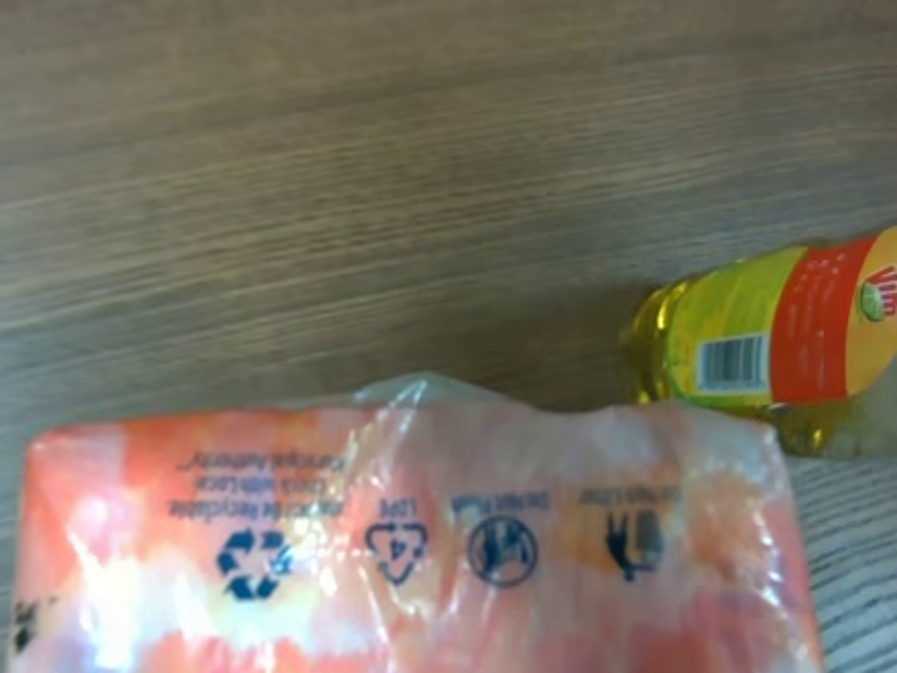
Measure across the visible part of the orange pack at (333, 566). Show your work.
True size ~ 7.0 cm
Edges: (19, 566), (804, 566)
Size in pixels = 804 - 19 = 785 px
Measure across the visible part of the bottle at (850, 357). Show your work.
True size ~ 5.2 cm
Edges: (843, 243), (856, 454)
Size in pixels = sqrt((856 - 843)**2 + (454 - 243)**2) = 211 px
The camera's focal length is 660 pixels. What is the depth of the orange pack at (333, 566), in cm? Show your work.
Depth = focal length * true size / size in pixels = 660 * 7.0 / 785 = 5.9 cm
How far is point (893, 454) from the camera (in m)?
0.157
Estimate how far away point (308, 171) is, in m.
0.232
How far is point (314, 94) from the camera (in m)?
0.234
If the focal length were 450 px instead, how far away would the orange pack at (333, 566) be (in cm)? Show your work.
Depth = focal length * true size / size in pixels = 450 * 7.0 / 785 = 4.0 cm
